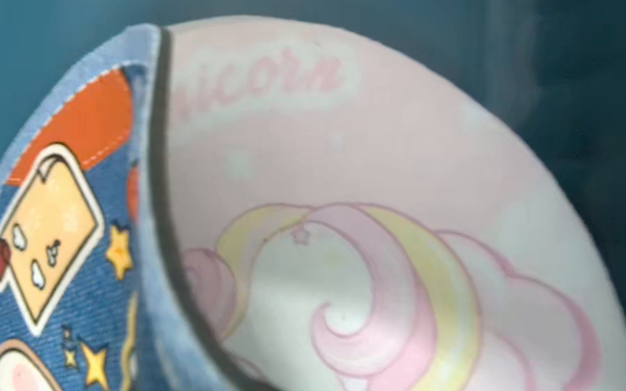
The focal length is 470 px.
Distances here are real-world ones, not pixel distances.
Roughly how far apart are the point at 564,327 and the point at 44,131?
0.479 feet

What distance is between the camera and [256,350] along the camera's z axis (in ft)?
0.483

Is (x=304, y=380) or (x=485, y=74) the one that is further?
(x=485, y=74)

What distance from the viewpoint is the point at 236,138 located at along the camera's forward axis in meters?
0.147

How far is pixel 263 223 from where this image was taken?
147 mm

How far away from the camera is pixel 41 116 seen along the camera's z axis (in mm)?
129

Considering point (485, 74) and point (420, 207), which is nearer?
point (420, 207)

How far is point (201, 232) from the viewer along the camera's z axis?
145 mm

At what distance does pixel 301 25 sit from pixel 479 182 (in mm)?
66

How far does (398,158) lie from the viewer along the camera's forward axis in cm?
14.7

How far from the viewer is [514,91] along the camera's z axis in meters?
0.177

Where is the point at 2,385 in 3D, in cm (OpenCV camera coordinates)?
(-9.9, 5.8, 13.9)

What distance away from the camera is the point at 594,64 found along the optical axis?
158 mm

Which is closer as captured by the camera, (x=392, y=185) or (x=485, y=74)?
(x=392, y=185)

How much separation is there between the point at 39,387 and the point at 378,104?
127 mm

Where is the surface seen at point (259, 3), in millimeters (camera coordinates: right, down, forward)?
(-20, -67, 172)

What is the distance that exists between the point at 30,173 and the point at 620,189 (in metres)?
0.160

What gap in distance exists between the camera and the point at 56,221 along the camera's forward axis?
0.118 meters

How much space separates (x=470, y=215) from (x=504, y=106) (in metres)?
0.050

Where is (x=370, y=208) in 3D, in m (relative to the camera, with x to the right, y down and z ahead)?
(0.015, 0.003, 0.148)

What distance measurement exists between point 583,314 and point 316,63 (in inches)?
3.51
